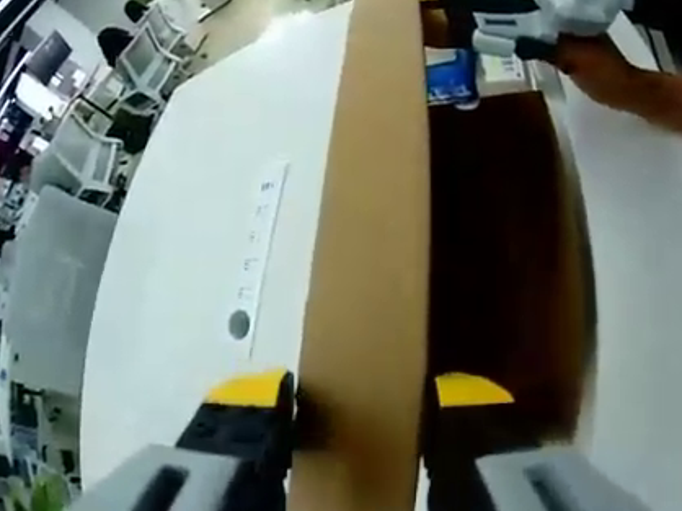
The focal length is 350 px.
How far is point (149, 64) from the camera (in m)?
2.219
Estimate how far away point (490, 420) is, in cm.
7.2
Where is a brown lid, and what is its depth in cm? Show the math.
Pixel: (367, 252)
Opposite edges: (313, 246), (430, 257)
Size in pixels = sqrt((430 - 313)^2 + (257 - 246)^2) = 118 px
True size ≈ 4.1 cm
Distance from the camera = focal length * true size / size in pixels = 350 * 4.1 / 118 = 12.2 cm
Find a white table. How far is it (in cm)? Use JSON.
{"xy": [198, 219], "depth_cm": 58.9}
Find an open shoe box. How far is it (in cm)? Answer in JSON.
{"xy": [504, 235], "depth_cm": 30.3}
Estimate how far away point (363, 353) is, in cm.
10.2
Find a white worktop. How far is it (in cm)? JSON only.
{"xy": [188, 252], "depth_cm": 56.4}
